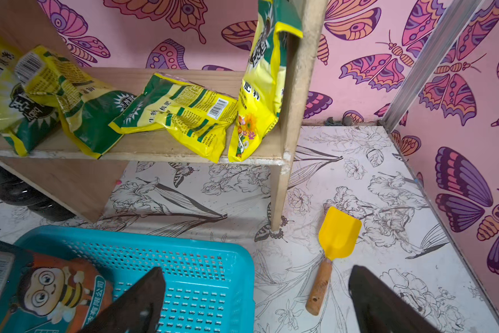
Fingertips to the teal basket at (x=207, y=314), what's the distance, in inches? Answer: 11.6 in
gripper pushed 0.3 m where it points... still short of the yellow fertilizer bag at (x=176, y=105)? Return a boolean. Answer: false
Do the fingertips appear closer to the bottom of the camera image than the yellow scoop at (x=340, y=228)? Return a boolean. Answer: true
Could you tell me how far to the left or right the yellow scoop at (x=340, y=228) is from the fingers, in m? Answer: right: 0.166 m
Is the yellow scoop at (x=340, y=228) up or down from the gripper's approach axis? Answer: down
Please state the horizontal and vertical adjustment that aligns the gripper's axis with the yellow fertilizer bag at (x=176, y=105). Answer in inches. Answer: left: 4.4 in; up: 1.7 in
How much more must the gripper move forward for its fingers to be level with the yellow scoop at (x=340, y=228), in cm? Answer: 24.1 cm
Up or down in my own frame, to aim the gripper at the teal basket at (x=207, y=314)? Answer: down
